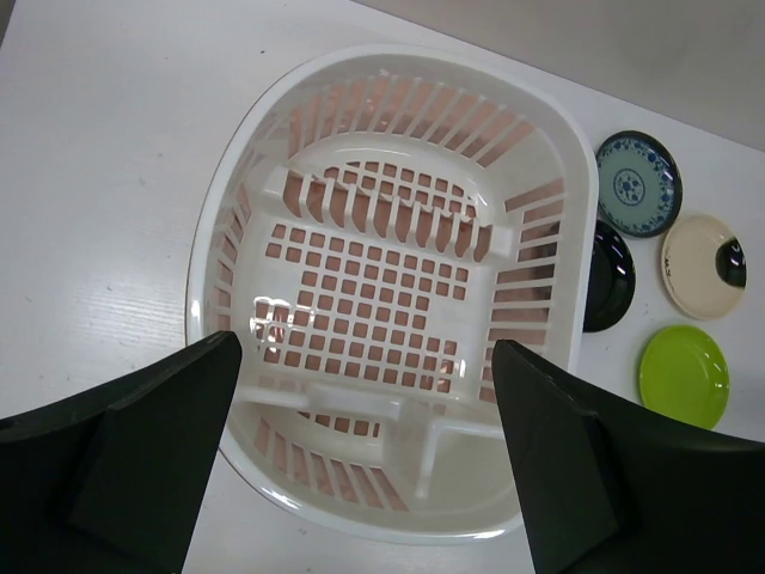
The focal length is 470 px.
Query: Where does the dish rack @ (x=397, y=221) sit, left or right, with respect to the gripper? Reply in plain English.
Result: To reach the dish rack @ (x=397, y=221), the hand has to go right.
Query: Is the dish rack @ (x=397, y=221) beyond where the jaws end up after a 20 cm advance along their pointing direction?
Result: Yes.
